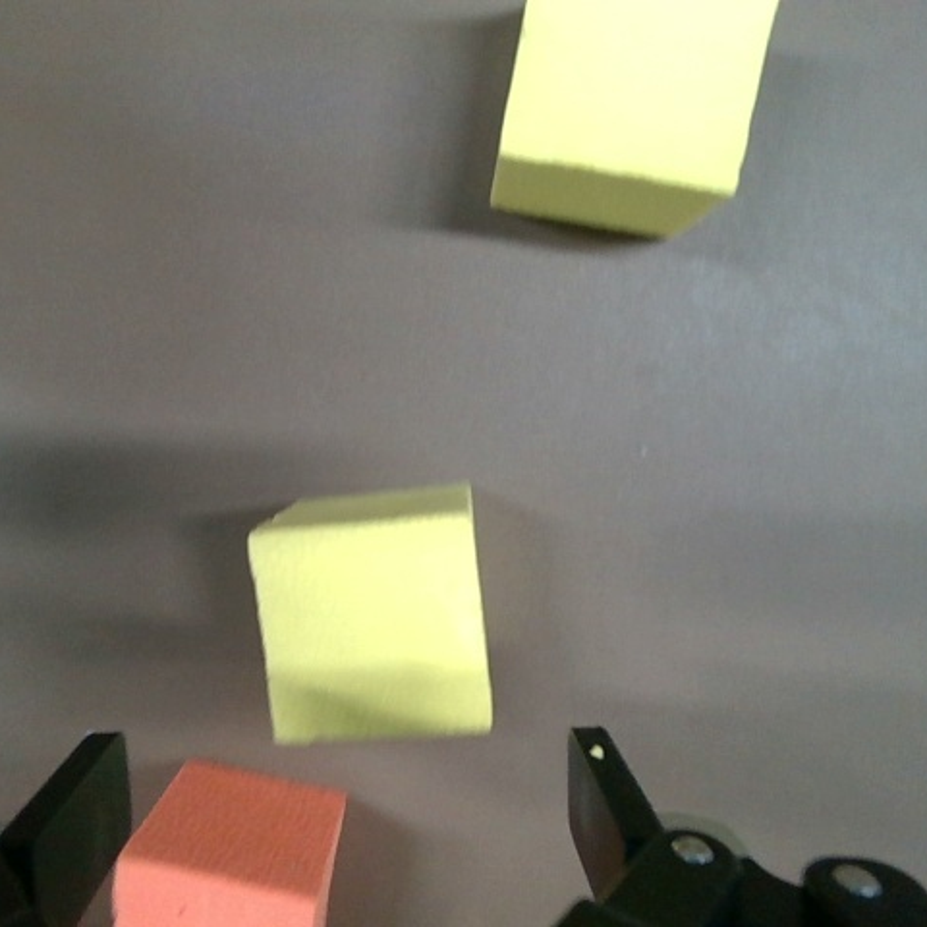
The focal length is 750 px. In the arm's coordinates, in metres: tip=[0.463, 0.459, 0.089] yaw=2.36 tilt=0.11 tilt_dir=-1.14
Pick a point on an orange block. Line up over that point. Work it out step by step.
Orange block: at (232, 846)
Where the gripper would land: (370, 684)
Gap right in the image ≈ -0.046 m
Gap up in the image ≈ -0.060 m
Image right, in the arm's axes = (cos(yaw), sin(yaw)) = (cos(2.36), sin(2.36)) = (-0.710, 0.704)
Image up, in the arm's axes = (-sin(yaw), cos(yaw)) = (-0.704, -0.710)
Move = gap right · image right + gap up · image up = -0.046 · (-0.710, 0.704) + (-0.060) · (-0.704, -0.710) = (0.075, 0.010) m
Goal = tip + move = (0.463, 0.459) + (0.075, 0.010) = (0.538, 0.469) m
Distance to move = √(0.075² + 0.010²) = 0.076 m
Lined up already (within 0.02 m)? 0.076 ≥ 0.02, so no
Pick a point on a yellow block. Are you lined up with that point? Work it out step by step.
Yellow block: at (371, 615)
Where the gripper would land: (370, 684)
Gap right in the image ≈ 0.000 m
Gap up in the image ≈ 0.018 m
Image right, in the arm's axes = (cos(yaw), sin(yaw)) = (cos(2.36), sin(2.36)) = (-0.710, 0.704)
Image up, in the arm's axes = (-sin(yaw), cos(yaw)) = (-0.704, -0.710)
Move = gap right · image right + gap up · image up = 0.000 · (-0.710, 0.704) + 0.018 · (-0.704, -0.710) = (-0.013, -0.013) m
Goal = tip + move = (0.463, 0.459) + (-0.013, -0.013) = (0.450, 0.446) m
Distance to move = √((-0.013)² + (-0.013)²) = 0.018 m
Lined up (within 0.02 m)? 0.018 < 0.02, so yes
